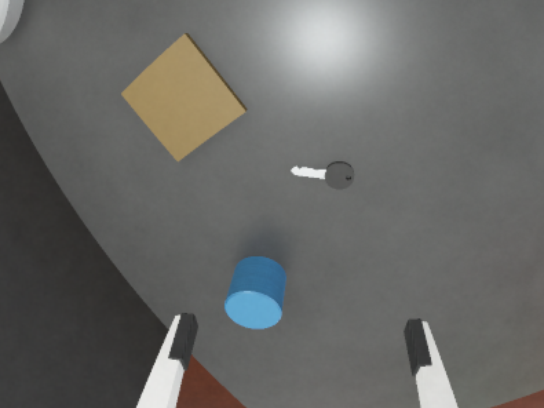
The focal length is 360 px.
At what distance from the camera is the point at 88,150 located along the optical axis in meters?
0.26

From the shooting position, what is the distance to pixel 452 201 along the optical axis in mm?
241

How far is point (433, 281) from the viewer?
28.4 centimetres

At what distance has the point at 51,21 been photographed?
204 mm

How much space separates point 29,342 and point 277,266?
1.482 feet

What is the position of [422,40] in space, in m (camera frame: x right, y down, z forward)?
(0.088, -0.097, 0.186)

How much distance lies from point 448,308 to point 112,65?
34.4cm

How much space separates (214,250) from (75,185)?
0.438 ft

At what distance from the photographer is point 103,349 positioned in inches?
23.21

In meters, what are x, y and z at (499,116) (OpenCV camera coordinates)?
(0.150, -0.058, 0.201)

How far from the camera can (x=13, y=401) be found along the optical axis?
380 mm

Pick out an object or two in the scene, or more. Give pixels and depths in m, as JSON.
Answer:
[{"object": "tile", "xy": [183, 98], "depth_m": 0.221}, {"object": "cylinder", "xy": [256, 292], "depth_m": 0.255}, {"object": "key", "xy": [329, 174], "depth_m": 0.239}]

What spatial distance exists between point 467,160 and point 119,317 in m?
0.67

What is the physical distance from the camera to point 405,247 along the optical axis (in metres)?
0.27

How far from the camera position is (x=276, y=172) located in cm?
24.8
